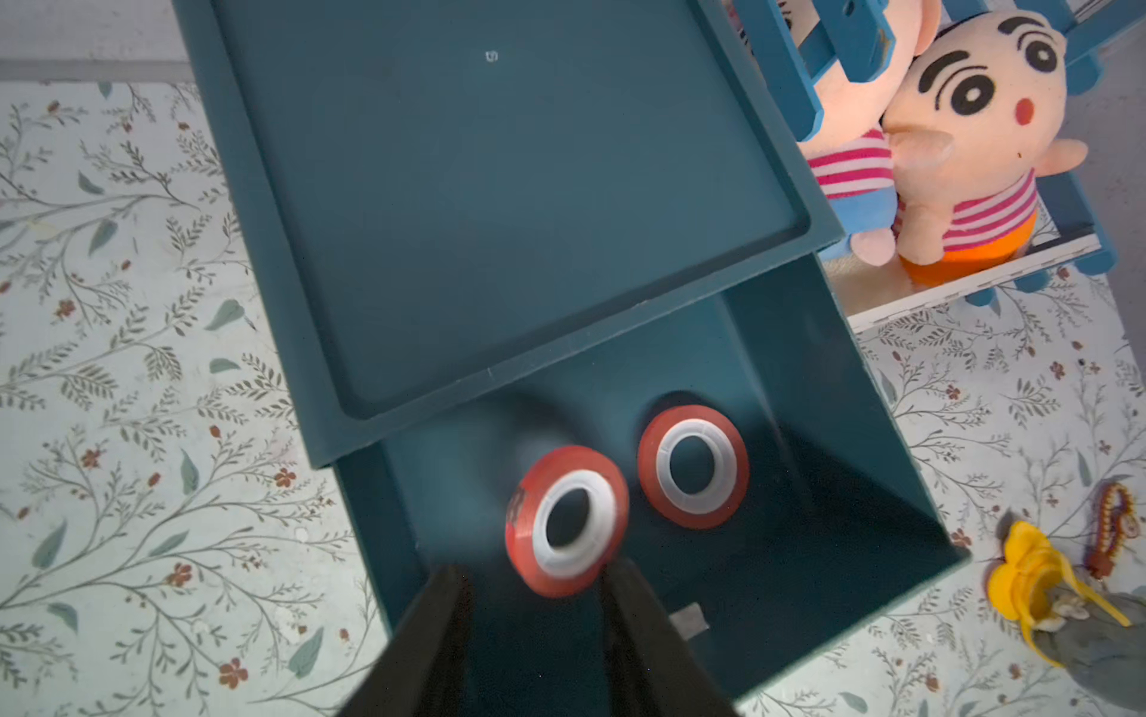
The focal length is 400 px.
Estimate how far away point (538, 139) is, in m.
0.137
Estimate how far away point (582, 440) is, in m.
0.180
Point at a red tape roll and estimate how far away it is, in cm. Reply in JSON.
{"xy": [558, 571], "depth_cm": 15.7}
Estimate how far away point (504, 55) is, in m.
0.142
